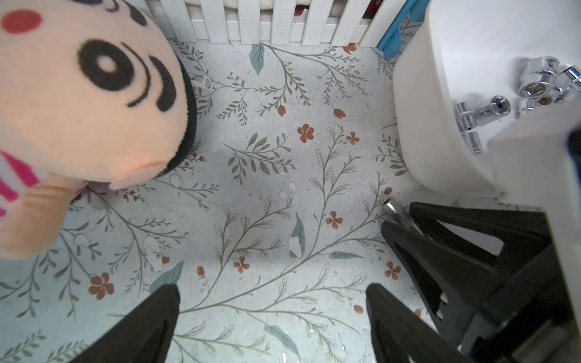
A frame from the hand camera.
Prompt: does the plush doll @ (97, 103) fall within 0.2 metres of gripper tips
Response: yes

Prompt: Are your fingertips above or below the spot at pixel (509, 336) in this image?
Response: above

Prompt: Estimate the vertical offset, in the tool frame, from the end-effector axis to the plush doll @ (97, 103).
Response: 0.075 metres up

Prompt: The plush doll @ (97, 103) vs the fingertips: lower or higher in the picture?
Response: higher

